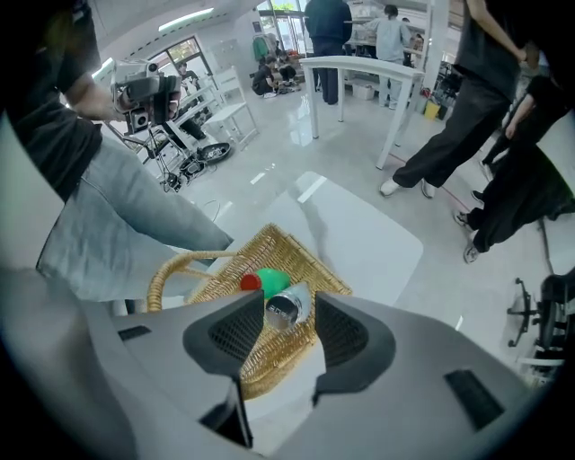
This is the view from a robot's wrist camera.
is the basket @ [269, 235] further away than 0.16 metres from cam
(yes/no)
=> yes
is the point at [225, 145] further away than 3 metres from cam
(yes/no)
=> no
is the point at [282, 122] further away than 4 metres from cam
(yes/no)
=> no
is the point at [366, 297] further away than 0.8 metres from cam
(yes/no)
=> no
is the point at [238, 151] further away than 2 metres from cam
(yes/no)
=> no
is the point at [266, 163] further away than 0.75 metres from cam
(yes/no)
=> yes
